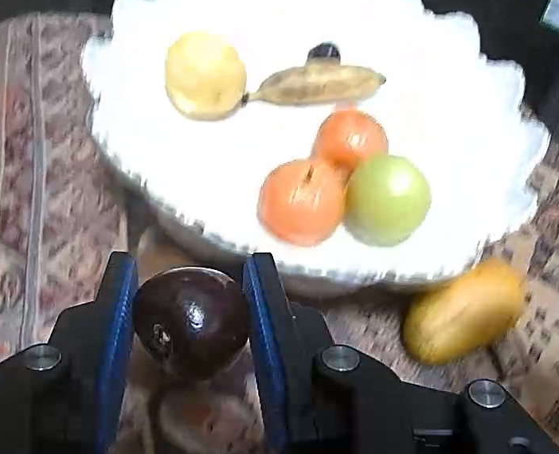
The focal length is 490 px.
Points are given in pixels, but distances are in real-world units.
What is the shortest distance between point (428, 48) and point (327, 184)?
0.178m

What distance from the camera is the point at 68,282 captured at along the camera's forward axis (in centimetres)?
24.0

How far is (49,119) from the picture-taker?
303mm

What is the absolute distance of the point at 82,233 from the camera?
0.259 meters

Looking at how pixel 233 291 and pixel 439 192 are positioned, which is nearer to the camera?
pixel 233 291

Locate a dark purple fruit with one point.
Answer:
[190, 322]

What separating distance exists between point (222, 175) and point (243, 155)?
0.022m

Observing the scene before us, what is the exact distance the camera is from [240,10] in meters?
0.348

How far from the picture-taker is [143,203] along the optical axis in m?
0.279

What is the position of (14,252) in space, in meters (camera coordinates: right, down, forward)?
(-0.143, 0.018, 0.241)

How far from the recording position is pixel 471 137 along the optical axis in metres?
0.322

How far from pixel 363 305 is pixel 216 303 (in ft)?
0.539

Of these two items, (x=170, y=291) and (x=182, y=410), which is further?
(x=182, y=410)

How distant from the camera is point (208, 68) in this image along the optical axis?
11.05 inches

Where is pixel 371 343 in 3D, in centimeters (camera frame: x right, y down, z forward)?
(5.0, 6.2, 25.3)

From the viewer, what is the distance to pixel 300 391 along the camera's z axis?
0.260 ft

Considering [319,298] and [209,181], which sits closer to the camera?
[319,298]

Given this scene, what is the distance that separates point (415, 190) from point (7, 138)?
0.257 meters
